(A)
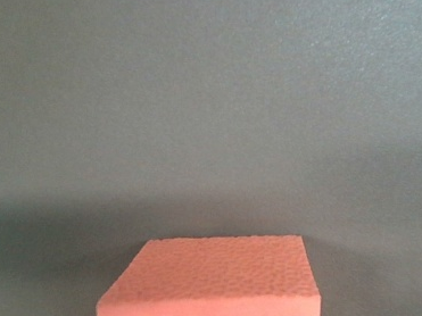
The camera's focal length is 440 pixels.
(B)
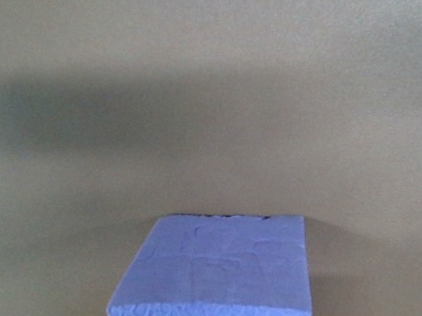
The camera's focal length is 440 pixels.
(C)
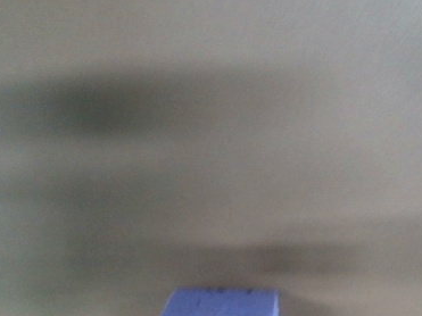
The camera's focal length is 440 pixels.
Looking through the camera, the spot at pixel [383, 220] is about 8.2 in away.
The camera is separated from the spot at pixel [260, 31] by 7.7 in.
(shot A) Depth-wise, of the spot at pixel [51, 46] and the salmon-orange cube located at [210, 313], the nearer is the salmon-orange cube located at [210, 313].
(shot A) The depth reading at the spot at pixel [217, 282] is 4.9 in.
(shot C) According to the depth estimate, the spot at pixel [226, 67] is 8.0 in from the camera.
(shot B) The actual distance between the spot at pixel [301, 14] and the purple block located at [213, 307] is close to 3.9 in.
